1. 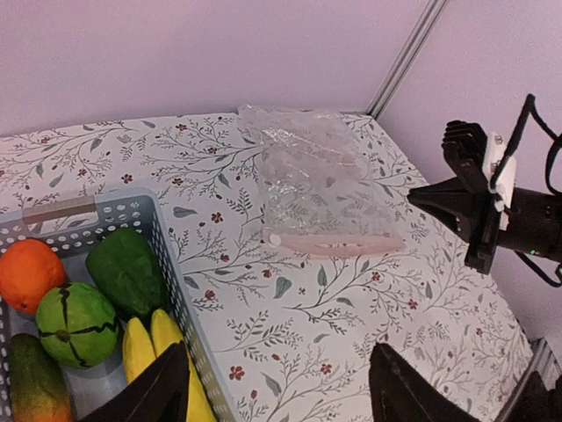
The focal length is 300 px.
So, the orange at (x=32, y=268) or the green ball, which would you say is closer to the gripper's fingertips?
the green ball
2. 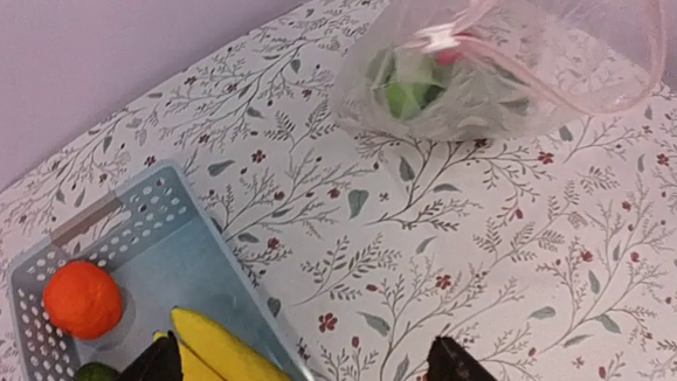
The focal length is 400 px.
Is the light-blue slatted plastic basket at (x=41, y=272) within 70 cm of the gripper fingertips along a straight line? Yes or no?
yes
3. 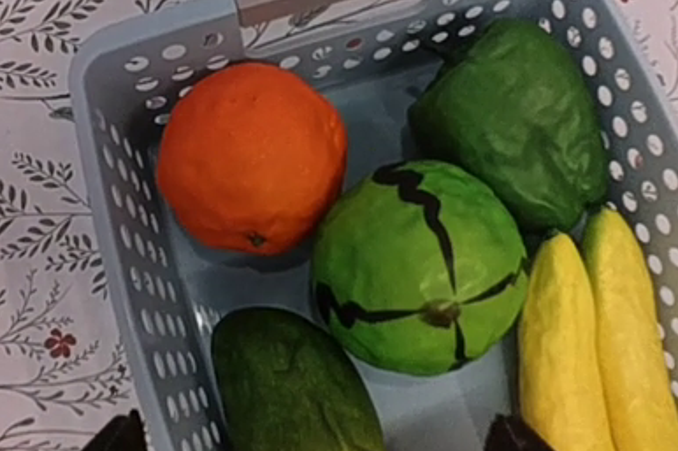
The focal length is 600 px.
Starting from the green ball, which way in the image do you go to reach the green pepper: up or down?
up
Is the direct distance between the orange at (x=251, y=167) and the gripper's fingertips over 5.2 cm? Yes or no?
yes
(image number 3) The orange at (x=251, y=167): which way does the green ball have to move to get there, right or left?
left
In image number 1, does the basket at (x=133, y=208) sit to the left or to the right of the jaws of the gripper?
left
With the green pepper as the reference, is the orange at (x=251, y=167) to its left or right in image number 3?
left
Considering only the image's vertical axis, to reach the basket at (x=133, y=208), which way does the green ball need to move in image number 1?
up
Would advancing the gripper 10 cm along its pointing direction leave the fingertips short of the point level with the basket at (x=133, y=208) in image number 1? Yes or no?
yes
